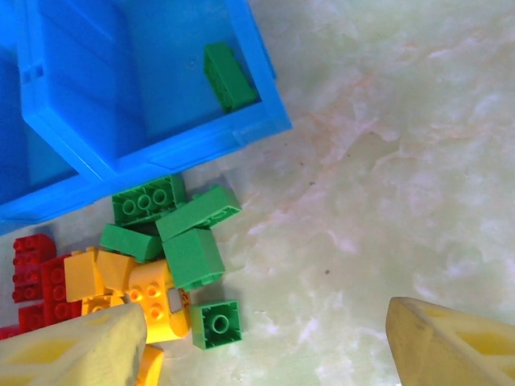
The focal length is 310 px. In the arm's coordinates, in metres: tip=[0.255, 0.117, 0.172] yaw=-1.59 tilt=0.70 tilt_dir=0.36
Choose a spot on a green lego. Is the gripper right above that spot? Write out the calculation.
Green lego: at (215, 321)
Spot straight below the gripper: (326, 279)
Gap right in the image ≈ -0.086 m
Gap up in the image ≈ -0.032 m
Image right, in the arm's axes = (cos(yaw), sin(yaw)) = (cos(-1.59), sin(-1.59)) = (-0.019, -1.000)
Image up, in the arm's axes = (-sin(yaw), cos(yaw)) = (1.000, -0.019)
Move = gap right × image right + gap up × image up = -0.086 × (-0.019, -1.000) + (-0.032) × (1.000, -0.019) = (-0.030, 0.087) m
Target = tip + move = (0.255, 0.117) + (-0.030, 0.087) = (0.225, 0.204) m
Distance to move = √((-0.030)² + 0.087²) = 0.092 m
Lined up (within 0.02 m)? 0.092 ≥ 0.02, so no
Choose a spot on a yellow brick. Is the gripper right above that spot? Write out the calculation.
Yellow brick: at (150, 281)
Spot straight below the gripper: (326, 279)
Gap right in the image ≈ -0.129 m
Gap up in the image ≈ 0.002 m
Image right, in the arm's axes = (cos(yaw), sin(yaw)) = (cos(-1.59), sin(-1.59)) = (-0.019, -1.000)
Image up, in the arm's axes = (-sin(yaw), cos(yaw)) = (1.000, -0.019)
Move = gap right × image right + gap up × image up = -0.129 × (-0.019, -1.000) + 0.002 × (1.000, -0.019) = (0.004, 0.129) m
Target = tip + move = (0.255, 0.117) + (0.004, 0.129) = (0.259, 0.246) m
Distance to move = √(0.004² + 0.129²) = 0.129 m
Lined up (within 0.02 m)? 0.129 ≥ 0.02, so no
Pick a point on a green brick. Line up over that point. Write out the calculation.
Green brick: at (213, 207)
Spot straight below the gripper: (326, 279)
Gap right in the image ≈ -0.079 m
Gap up in the image ≈ 0.056 m
Image right, in the arm's axes = (cos(yaw), sin(yaw)) = (cos(-1.59), sin(-1.59)) = (-0.019, -1.000)
Image up, in the arm's axes = (-sin(yaw), cos(yaw)) = (1.000, -0.019)
Move = gap right × image right + gap up × image up = -0.079 × (-0.019, -1.000) + 0.056 × (1.000, -0.019) = (0.058, 0.078) m
Target = tip + move = (0.255, 0.117) + (0.058, 0.078) = (0.313, 0.195) m
Distance to move = √(0.058² + 0.078²) = 0.097 m
Already lined up (within 0.02 m)? 0.097 ≥ 0.02, so no
